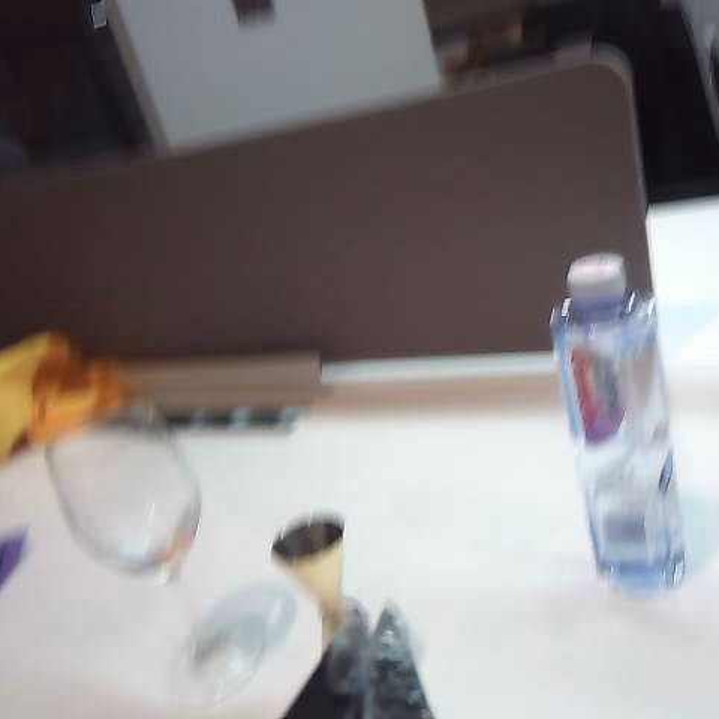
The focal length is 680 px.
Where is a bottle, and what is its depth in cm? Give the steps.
Position in the image: (604, 325)
Edges: (572, 429), (667, 416)
Size in the image = sqrt((667 - 572)^2 + (429 - 416)^2) = 96 px
Actual size ≈ 5.7 cm
Depth = focal length * actual size / size in the image = 680 * 5.7 / 96 = 40.4 cm
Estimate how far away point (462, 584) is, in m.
0.509
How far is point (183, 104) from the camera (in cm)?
254.5
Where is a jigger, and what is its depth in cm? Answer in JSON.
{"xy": [307, 547], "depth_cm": 40.2}
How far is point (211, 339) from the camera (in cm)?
94.8
